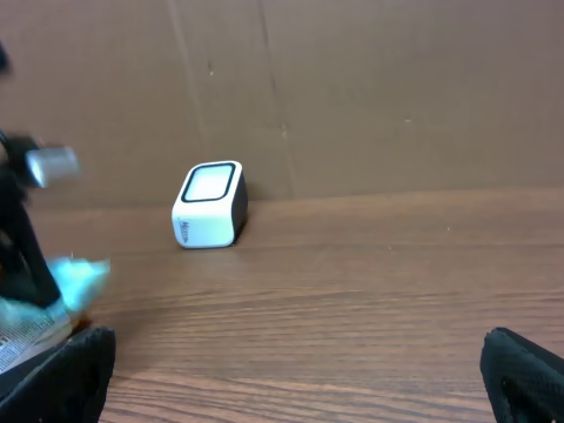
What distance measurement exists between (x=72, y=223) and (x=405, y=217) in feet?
1.978

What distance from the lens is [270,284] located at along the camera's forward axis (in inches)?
17.35

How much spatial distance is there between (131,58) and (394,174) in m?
0.472

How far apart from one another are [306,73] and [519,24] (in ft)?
0.943

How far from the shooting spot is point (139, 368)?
1.173 ft

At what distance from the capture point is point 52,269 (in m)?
0.323

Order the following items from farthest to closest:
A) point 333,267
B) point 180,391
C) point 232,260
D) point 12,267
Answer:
point 232,260 → point 333,267 → point 180,391 → point 12,267

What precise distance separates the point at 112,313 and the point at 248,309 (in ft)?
0.539

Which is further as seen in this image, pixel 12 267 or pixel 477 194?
pixel 477 194

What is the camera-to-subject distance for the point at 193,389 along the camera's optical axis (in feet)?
1.066

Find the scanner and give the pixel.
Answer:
(209, 205)

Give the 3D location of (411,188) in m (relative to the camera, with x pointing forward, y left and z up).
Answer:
(0.606, -0.210, 0.037)

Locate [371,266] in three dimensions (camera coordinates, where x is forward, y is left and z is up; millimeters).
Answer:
(440, -105, -64)

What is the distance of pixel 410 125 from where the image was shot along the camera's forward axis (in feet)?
1.847

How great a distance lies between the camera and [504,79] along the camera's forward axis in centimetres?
50.4

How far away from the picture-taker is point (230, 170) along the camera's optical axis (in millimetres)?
578

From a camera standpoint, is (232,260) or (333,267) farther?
(232,260)

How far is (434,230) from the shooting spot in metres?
0.486
